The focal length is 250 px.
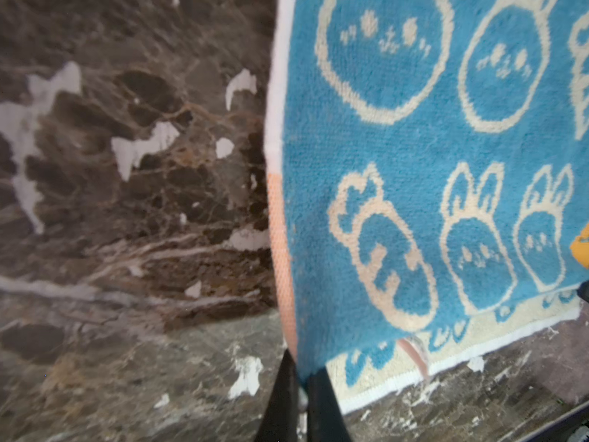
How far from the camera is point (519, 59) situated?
3.88 inches

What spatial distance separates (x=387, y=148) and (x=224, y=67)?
60mm

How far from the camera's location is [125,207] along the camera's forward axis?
0.263 ft

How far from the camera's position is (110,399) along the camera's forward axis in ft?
0.33

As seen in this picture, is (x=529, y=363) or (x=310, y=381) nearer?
(x=310, y=381)

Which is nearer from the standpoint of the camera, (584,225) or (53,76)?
(53,76)

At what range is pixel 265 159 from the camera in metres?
0.09

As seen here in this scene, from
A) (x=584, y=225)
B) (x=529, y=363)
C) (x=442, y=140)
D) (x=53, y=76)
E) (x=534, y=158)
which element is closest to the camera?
(x=53, y=76)

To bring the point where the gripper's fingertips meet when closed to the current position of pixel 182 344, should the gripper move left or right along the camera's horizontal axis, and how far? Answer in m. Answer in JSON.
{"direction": "left", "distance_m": 0.047}

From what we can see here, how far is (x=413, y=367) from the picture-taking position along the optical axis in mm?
143

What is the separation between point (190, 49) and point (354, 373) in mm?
147

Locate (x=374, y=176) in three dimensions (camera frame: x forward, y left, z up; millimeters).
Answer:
(92, -30, 15)

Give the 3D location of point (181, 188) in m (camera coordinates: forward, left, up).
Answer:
(0.083, 0.037, 0.010)

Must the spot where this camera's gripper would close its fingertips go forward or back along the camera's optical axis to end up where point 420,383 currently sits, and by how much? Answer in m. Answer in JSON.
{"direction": "forward", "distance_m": 0.079}

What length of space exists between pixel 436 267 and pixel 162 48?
0.411 feet

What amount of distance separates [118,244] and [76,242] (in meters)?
0.01

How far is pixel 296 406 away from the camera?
0.227 ft

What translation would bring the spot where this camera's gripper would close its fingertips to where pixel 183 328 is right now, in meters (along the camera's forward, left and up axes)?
(0.006, 0.046, 0.011)

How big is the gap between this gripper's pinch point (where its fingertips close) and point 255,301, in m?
0.03

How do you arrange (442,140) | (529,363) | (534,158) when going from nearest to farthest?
1. (442,140)
2. (534,158)
3. (529,363)

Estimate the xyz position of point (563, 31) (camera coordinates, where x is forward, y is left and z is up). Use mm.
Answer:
(102, -114, 75)

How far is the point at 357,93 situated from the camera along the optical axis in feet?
0.27

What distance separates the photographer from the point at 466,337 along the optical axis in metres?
0.14

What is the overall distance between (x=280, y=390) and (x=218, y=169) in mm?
67

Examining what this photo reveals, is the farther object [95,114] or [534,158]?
[534,158]

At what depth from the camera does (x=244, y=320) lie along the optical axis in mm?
108
